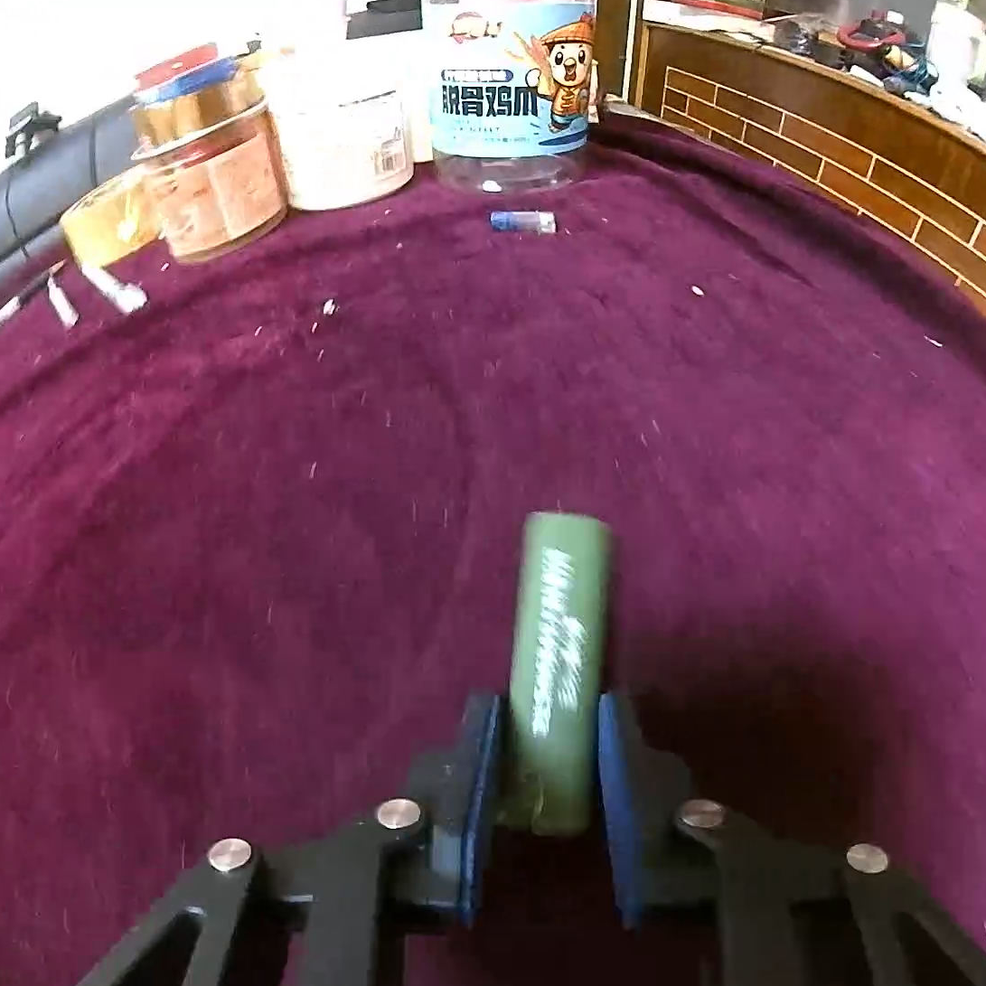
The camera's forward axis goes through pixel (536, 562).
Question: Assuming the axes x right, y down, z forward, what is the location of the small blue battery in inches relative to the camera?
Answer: (-0.4, -6.9, 9.6)

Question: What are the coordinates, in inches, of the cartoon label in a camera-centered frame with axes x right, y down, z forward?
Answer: (-0.6, -10.0, 8.5)

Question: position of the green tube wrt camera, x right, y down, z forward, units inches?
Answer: (0.1, 0.8, 4.8)

